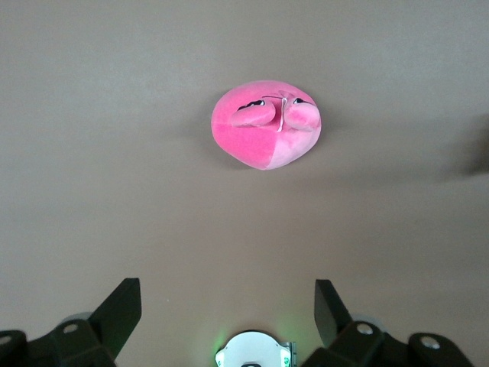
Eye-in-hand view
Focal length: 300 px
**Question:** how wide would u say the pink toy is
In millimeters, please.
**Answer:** roughly 174 mm

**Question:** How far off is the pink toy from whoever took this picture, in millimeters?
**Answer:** roughly 411 mm

